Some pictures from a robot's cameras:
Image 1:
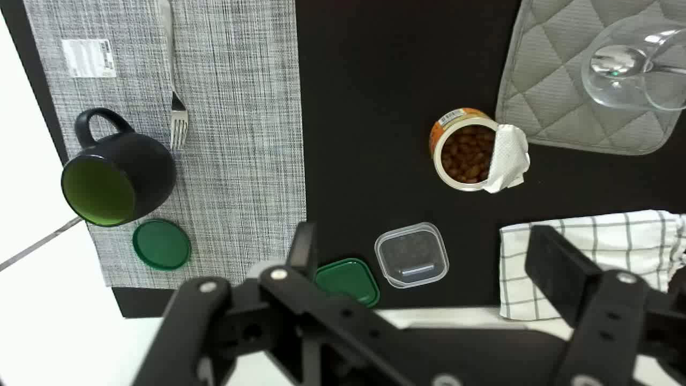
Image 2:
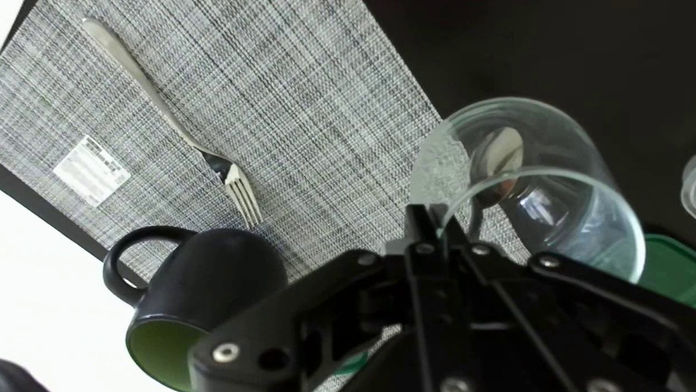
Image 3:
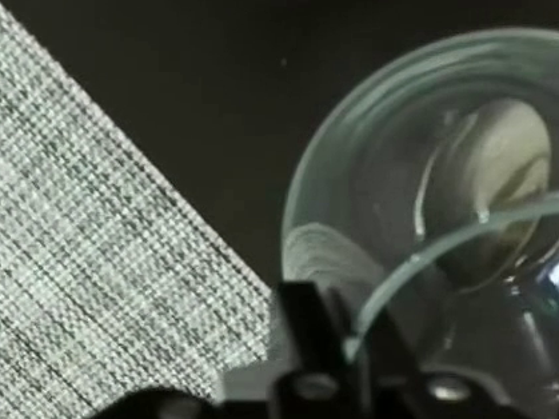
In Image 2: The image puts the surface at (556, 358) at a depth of 3.1 inches.
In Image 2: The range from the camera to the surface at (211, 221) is 14.3 inches.
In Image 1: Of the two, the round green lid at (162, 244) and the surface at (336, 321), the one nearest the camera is the surface at (336, 321).
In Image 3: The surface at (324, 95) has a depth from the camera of 9.6 inches.
